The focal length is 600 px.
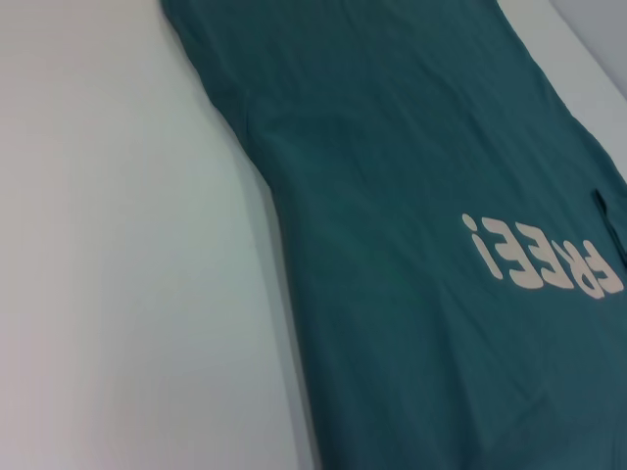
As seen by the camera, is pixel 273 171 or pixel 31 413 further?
pixel 273 171

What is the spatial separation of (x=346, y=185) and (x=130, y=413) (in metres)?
0.180

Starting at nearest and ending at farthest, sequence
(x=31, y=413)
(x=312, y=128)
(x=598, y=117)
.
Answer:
1. (x=31, y=413)
2. (x=312, y=128)
3. (x=598, y=117)

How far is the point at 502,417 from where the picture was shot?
10.94 inches

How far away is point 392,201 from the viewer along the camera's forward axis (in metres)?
0.343

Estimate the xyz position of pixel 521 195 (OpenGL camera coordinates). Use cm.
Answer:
(16.5, 3.3, -46.1)

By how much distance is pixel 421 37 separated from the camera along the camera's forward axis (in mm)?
555

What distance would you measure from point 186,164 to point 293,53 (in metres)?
0.154

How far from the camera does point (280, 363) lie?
0.751 feet

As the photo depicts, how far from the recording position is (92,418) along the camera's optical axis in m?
0.177

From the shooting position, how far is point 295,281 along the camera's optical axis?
10.21 inches

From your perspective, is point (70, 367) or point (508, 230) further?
point (508, 230)

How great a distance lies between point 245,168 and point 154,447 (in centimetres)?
14.6

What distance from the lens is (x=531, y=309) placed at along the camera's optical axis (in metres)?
0.359

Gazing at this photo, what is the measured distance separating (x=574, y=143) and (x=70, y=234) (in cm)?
56.1

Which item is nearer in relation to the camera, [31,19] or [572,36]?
[31,19]

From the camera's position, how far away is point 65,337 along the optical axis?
0.187m

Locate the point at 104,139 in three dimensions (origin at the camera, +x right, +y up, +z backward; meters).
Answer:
(-0.083, 0.041, -0.246)

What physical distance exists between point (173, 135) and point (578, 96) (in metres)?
0.683

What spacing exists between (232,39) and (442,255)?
17.5cm

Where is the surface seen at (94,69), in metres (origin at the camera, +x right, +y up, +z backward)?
(-0.095, 0.076, -0.268)

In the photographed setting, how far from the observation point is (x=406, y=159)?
38.6 centimetres

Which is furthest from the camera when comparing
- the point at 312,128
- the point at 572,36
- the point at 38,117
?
the point at 572,36
